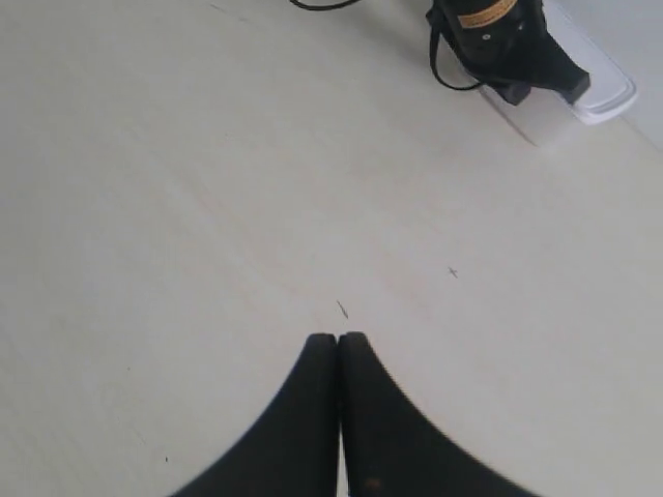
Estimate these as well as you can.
The container near x=606, y=97 is how far from the point at x=369, y=326? Use cm. A rough figure will do. It may not be in the frame, in which case answer "none". About 36cm.
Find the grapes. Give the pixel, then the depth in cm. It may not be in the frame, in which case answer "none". none
How far does the point at x=329, y=67 lie from the point of view of this shot? Use cm. A rough figure will do. 48cm.
